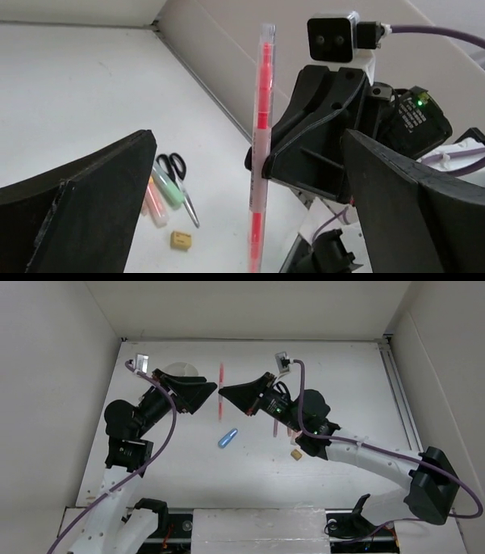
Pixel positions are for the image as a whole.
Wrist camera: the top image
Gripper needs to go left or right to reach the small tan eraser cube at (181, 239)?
Easy: left.

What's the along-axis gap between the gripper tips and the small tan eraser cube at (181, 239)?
6.8 cm ahead.

